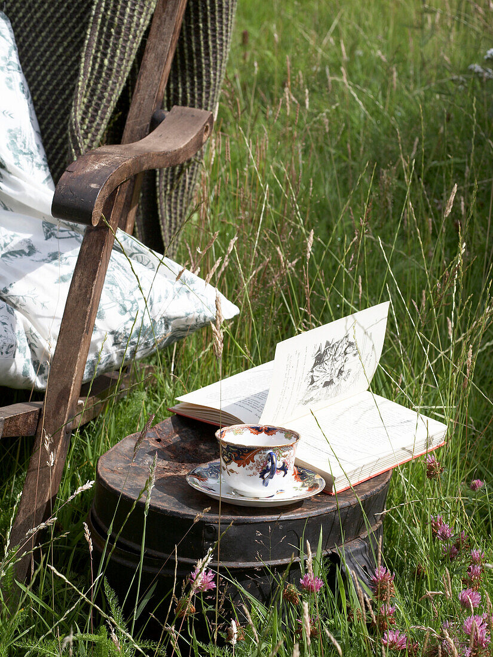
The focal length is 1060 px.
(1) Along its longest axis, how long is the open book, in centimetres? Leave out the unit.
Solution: 29.9
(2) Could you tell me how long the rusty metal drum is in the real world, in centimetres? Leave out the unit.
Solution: 28.6
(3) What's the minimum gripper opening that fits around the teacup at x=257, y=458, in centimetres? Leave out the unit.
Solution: 7.5
